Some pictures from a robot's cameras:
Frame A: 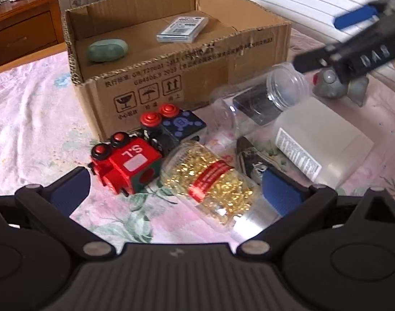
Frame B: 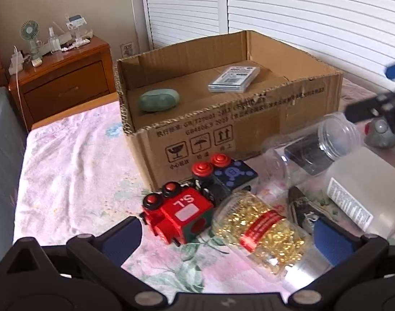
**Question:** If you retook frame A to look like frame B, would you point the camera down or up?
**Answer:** up

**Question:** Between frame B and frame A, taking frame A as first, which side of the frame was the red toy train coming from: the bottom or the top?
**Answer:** the top

